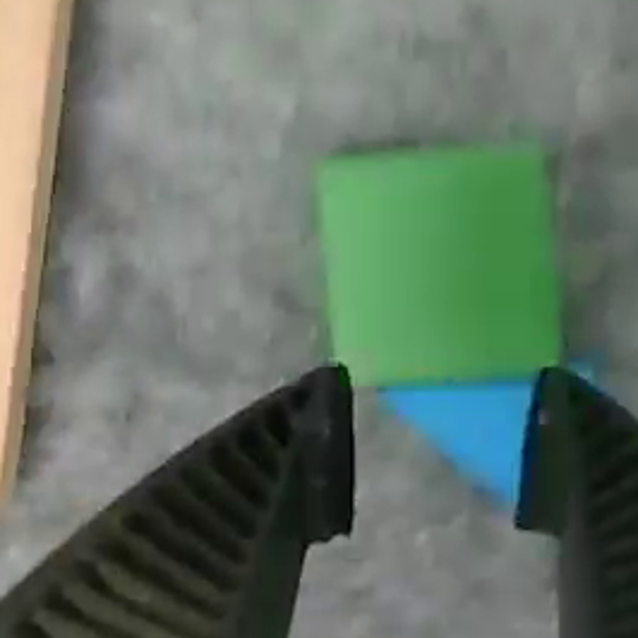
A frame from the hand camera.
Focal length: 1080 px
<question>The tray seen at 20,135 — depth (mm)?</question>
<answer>163mm</answer>
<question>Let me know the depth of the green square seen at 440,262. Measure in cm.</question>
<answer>16.8cm</answer>
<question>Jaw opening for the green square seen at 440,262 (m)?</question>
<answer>0.036m</answer>
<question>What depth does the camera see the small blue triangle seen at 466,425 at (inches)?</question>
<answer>6.7in</answer>
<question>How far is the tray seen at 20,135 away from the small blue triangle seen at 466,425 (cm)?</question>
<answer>8.1cm</answer>
